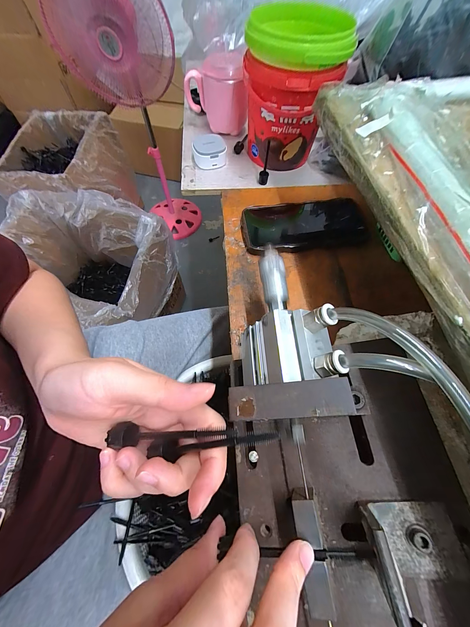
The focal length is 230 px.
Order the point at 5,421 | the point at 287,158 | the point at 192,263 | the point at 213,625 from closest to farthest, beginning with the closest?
the point at 213,625
the point at 5,421
the point at 287,158
the point at 192,263

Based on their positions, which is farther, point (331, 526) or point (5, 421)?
point (5, 421)

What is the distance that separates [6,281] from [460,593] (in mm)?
387

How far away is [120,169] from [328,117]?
108.4 cm

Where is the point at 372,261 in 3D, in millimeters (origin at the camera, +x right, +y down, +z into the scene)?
(175, -67, 301)

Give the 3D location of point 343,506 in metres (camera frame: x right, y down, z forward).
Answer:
(0.075, 0.133, 0.166)

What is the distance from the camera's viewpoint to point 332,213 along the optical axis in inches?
17.82

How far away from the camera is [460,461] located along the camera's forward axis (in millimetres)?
170

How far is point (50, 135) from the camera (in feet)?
3.204

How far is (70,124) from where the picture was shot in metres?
0.968

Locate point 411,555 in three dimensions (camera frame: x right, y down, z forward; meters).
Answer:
(0.104, 0.144, 0.145)

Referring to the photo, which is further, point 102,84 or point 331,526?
point 102,84

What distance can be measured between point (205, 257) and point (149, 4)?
0.795 m

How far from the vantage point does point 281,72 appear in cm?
27.1

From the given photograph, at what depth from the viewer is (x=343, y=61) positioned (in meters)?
0.279

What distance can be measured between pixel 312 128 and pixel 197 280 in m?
0.877

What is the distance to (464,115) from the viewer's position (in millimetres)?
207

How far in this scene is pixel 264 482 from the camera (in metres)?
0.184

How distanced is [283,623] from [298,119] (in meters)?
0.457

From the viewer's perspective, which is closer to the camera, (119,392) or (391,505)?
(119,392)

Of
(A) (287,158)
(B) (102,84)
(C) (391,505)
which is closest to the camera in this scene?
(C) (391,505)

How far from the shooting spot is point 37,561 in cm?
26.0

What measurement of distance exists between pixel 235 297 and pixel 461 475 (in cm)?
23.3
